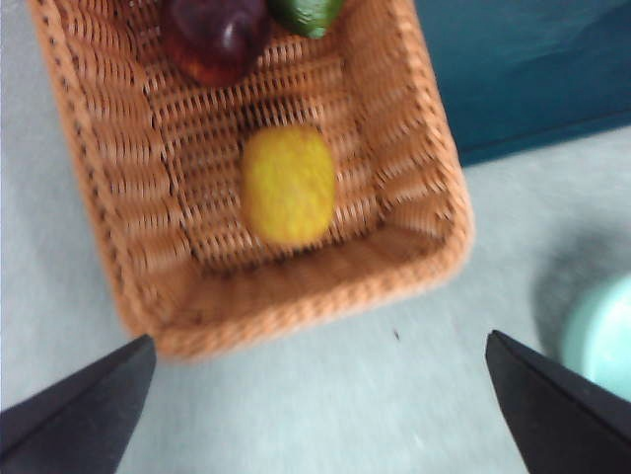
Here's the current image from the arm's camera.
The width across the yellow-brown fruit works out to fifty-four millimetres.
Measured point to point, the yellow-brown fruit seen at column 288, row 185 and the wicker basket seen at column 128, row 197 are eighty-six millimetres apart.
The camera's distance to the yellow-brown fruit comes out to two hundred forty-six millimetres.
